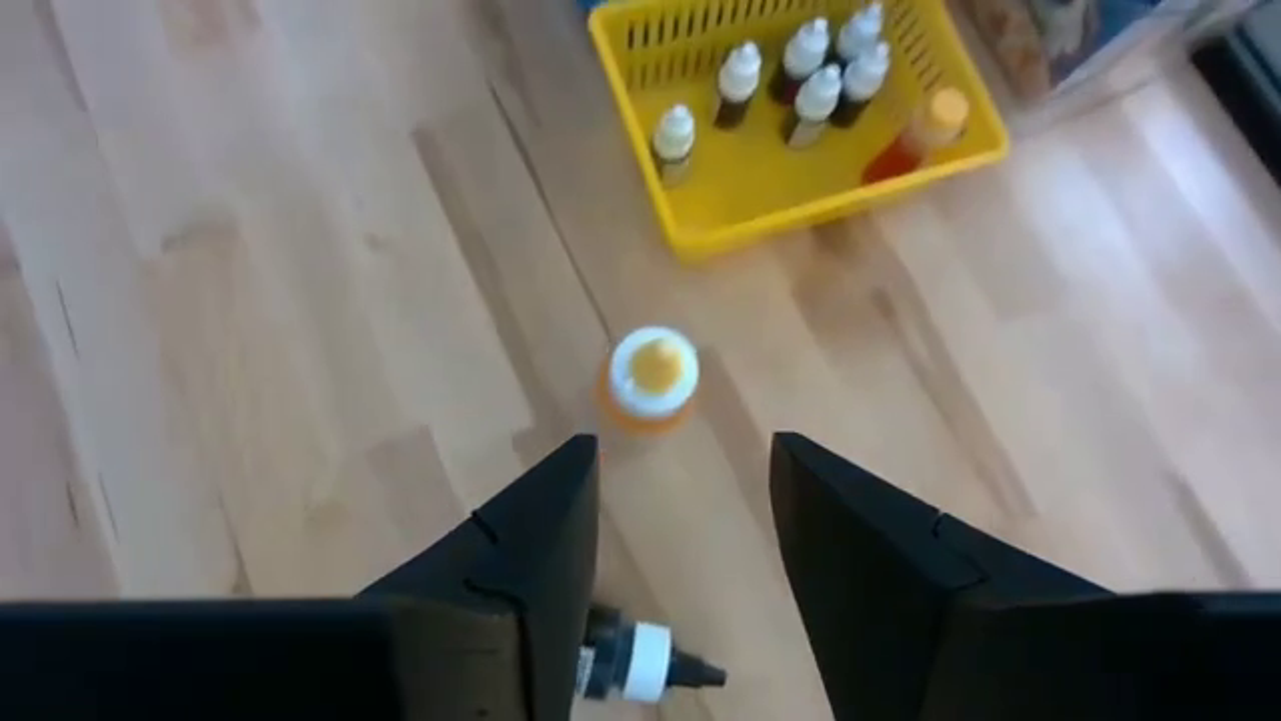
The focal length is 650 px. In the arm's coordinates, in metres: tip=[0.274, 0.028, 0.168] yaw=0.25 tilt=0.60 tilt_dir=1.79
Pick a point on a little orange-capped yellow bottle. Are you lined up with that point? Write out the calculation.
Little orange-capped yellow bottle: pixel (651, 367)
Spot straight below the gripper: (655, 500)
Gap right in the image ≈ -0.004 m
Gap up in the image ≈ 0.035 m
Image right, in the arm's axes = (cos(yaw), sin(yaw)) = (cos(0.25), sin(0.25)) = (0.969, 0.247)
Image up, in the arm's axes = (-sin(yaw), cos(yaw)) = (-0.247, 0.969)
Move = gap right × image right + gap up × image up = -0.004 × (0.969, 0.247) + 0.035 × (-0.247, 0.969) = (-0.013, 0.033) m
Goal = tip + move = (0.274, 0.028) + (-0.013, 0.033) = (0.261, 0.061) m
Length of the move = √((-0.013)² + 0.033²) = 0.035 m
Lined up (within 0.02 m)? 0.035 ≥ 0.02, so no
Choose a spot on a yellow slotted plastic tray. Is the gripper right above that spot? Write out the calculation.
Yellow slotted plastic tray: pixel (763, 189)
Spot straight below the gripper: (655, 500)
Gap right in the image ≈ 0.054 m
Gap up in the image ≈ 0.148 m
Image right, in the arm's axes = (cos(yaw), sin(yaw)) = (cos(0.25), sin(0.25)) = (0.969, 0.247)
Image up, in the arm's axes = (-sin(yaw), cos(yaw)) = (-0.247, 0.969)
Move = gap right × image right + gap up × image up = 0.054 × (0.969, 0.247) + 0.148 × (-0.247, 0.969) = (0.016, 0.157) m
Goal = tip + move = (0.274, 0.028) + (0.016, 0.157) = (0.290, 0.185) m
Length of the move = √(0.016² + 0.157²) = 0.158 m
Lined up (within 0.02 m)? 0.158 ≥ 0.02, so no
